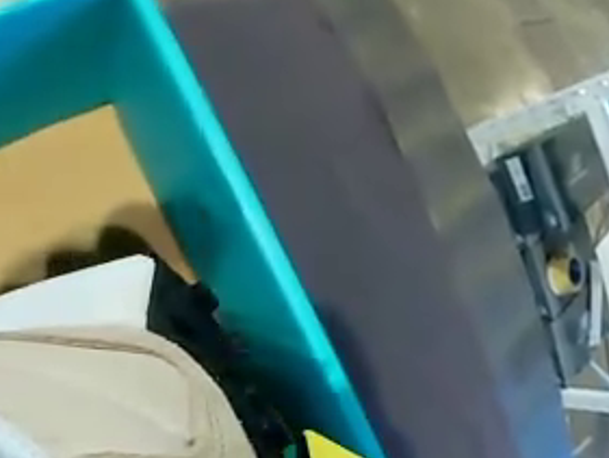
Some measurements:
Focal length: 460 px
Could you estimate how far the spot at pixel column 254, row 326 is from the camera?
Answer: The depth is 0.236 meters.
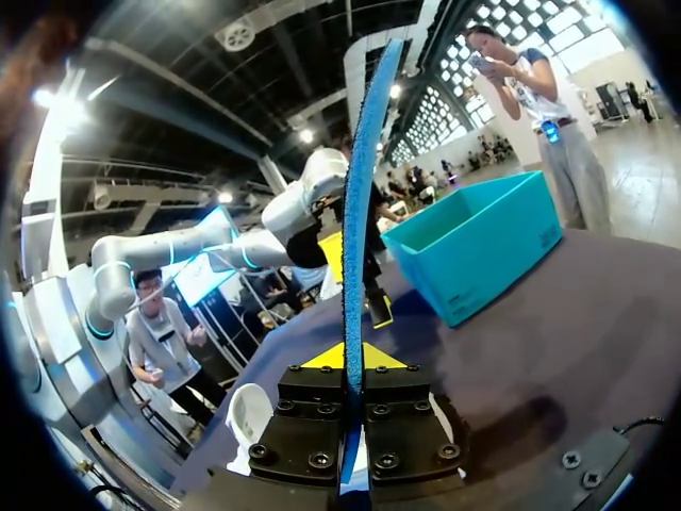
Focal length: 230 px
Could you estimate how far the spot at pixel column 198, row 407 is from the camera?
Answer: The depth is 1.081 meters.
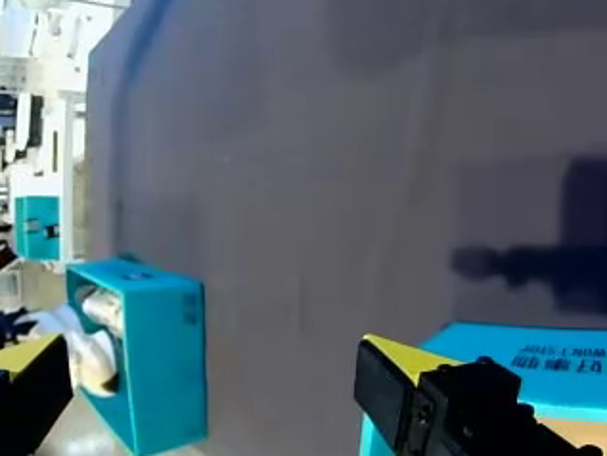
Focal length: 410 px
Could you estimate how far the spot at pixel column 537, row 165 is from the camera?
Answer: The depth is 0.296 meters.
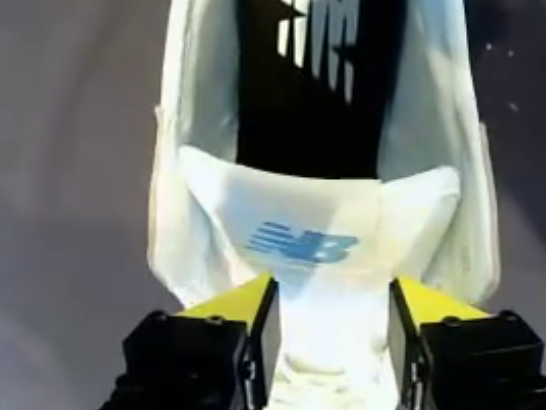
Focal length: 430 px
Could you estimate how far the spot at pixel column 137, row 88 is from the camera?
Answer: The depth is 0.207 meters.
